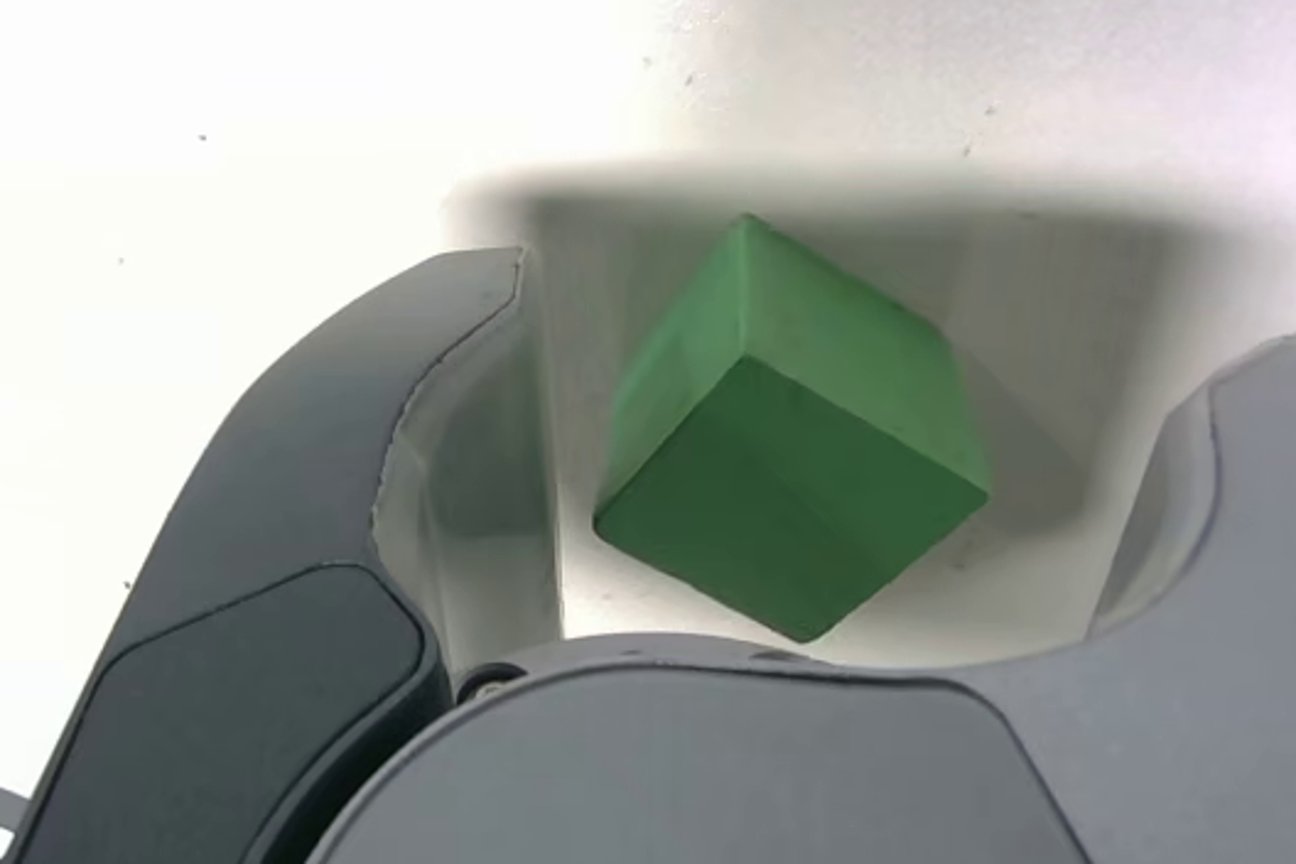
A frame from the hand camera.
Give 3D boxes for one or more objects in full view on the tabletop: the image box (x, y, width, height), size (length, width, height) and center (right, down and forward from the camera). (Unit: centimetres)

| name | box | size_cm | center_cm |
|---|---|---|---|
| green cube | [594, 216, 395, 425] | [4.1, 3.9, 4.0] | [1.9, -0.3, 15.1] |

